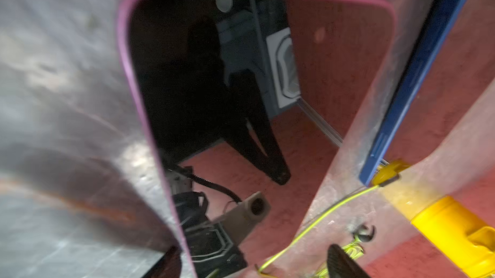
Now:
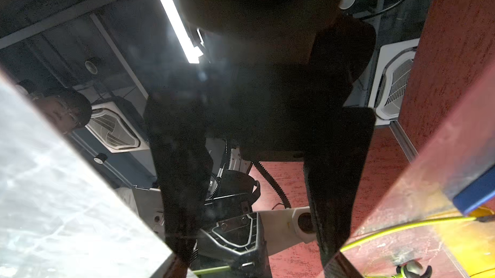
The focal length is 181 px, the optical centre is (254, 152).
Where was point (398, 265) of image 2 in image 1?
[352, 232]
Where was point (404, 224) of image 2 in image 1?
[338, 203]
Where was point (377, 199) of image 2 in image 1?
[309, 193]
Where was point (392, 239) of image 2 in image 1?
[336, 215]
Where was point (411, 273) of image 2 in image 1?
[362, 235]
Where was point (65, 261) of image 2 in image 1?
out of view
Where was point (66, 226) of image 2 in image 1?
out of view
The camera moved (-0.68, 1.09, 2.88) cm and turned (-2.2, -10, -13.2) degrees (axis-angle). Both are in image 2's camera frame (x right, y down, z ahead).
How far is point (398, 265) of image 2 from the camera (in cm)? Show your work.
Same point in image 1: (352, 232)
Lens distortion: small, but non-square pixels can throw off triangulation
Depth: about 18.9 cm
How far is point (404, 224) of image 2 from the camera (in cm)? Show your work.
Same point in image 1: (338, 203)
Lens distortion: small
Corrected for the turn = (338, 203) rotated by (2.2, 10, 13.2) degrees = (364, 223)
Shift in x = 364 - 404 = -40 px
Pixels from centre = 364 - 254 = 110 px
Depth = (focal length * move right - pixels from centre * move ahead) / shift = (181 * (-0.68) - 110 * 2.88) / (-40) = (-123.08 - 316.8) / (-40) = -439.88 / (-40) = 11.0 cm
